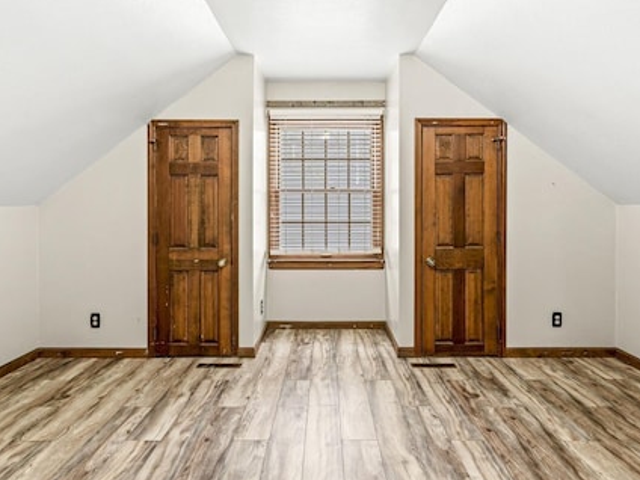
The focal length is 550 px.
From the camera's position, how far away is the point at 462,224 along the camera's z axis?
178 inches

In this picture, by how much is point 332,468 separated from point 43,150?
2.70 m

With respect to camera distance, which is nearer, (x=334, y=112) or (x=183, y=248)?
(x=183, y=248)

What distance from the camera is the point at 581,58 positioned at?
2.80 metres

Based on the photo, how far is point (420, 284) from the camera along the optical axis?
178 inches

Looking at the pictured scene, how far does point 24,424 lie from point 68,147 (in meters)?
1.84

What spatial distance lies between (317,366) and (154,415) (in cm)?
137

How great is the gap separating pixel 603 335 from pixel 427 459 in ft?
8.59

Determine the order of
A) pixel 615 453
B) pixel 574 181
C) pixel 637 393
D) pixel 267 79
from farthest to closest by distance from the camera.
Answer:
pixel 267 79, pixel 574 181, pixel 637 393, pixel 615 453

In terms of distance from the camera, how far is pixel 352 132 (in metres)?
5.47

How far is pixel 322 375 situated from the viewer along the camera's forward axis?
4068 mm

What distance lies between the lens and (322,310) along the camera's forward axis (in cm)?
546

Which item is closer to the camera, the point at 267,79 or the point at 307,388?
the point at 307,388

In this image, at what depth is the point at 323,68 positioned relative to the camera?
15.7ft

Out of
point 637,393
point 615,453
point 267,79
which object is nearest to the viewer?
point 615,453

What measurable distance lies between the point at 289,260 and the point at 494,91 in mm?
2521

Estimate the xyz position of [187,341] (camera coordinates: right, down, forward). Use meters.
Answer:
(-1.09, 0.84, 4.56)

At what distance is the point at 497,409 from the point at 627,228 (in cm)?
203

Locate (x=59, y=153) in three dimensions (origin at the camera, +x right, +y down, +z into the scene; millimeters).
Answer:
(-1832, -614, 3831)

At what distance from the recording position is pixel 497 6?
2.97 meters

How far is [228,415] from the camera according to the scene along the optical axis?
3.31 m

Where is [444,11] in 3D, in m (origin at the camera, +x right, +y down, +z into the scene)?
(0.80, -1.47, 3.43)

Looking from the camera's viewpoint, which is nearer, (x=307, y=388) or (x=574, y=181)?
(x=307, y=388)
